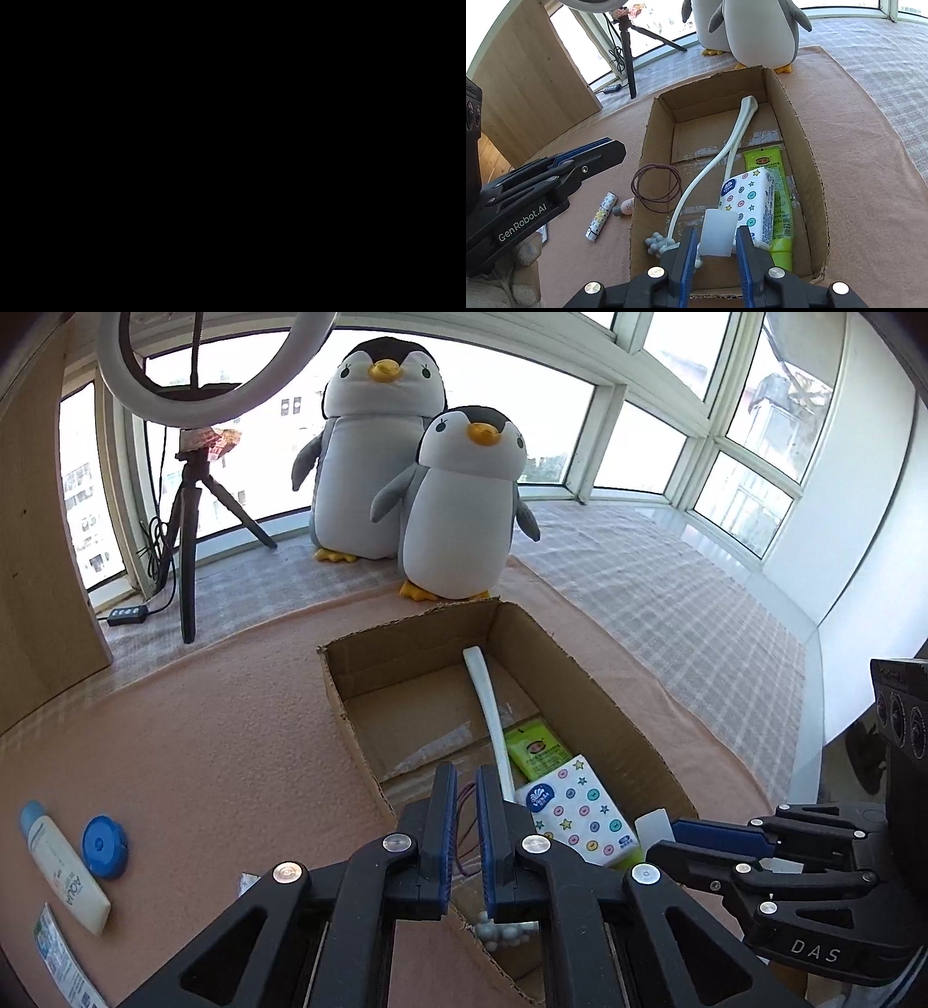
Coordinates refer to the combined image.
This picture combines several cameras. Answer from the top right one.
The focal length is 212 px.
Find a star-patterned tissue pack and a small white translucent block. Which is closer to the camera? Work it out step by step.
Star-patterned tissue pack: at (751, 201), depth ≈ 17.9 cm
Small white translucent block: at (718, 235), depth ≈ 11.4 cm
Comparison: 11.4 < 17.9
Closer: small white translucent block
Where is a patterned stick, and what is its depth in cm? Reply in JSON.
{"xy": [602, 214], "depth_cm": 28.0}
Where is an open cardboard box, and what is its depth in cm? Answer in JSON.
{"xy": [804, 146], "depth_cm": 18.2}
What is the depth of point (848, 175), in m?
0.210
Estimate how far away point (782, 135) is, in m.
0.256
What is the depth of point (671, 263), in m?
0.086
